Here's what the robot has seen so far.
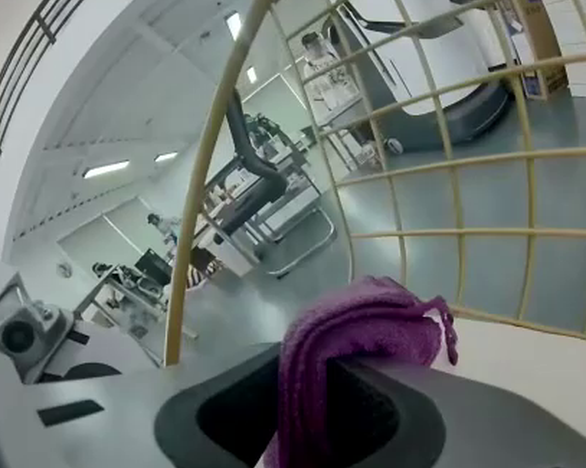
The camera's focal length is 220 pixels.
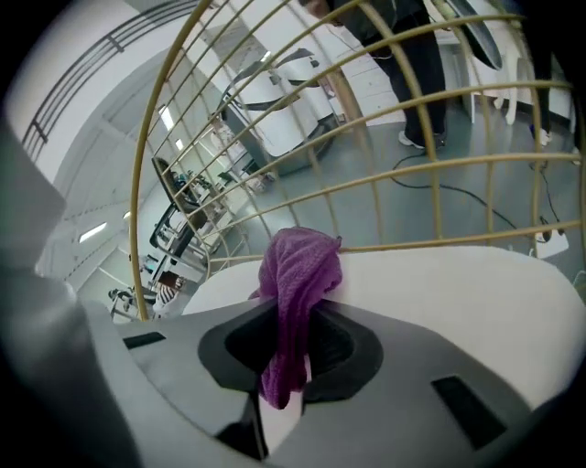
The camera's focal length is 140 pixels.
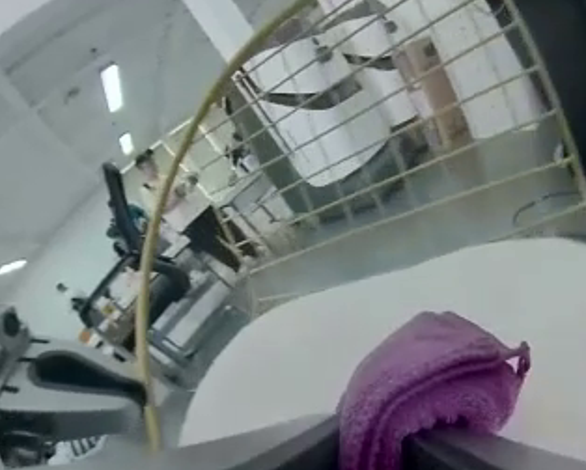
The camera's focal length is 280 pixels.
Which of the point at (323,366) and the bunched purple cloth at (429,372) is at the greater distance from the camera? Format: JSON {"result": "point at (323,366)"}
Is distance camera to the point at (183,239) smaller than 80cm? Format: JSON {"result": false}
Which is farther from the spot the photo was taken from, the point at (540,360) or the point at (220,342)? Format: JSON {"result": "point at (220,342)"}
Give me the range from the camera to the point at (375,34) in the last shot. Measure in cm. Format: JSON {"result_cm": 156.7}
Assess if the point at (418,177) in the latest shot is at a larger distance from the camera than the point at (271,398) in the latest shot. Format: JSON {"result": true}
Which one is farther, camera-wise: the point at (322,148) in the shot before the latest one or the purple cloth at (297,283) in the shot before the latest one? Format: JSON {"result": "point at (322,148) in the shot before the latest one"}
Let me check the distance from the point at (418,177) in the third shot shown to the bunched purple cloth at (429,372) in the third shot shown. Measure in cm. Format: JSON {"result_cm": 162.9}
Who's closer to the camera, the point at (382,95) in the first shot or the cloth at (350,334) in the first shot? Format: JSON {"result": "cloth at (350,334) in the first shot"}
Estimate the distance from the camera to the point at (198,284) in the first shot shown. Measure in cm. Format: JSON {"result_cm": 238.5}
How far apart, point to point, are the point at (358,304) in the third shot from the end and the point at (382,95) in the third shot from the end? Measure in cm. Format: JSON {"result_cm": 147.0}
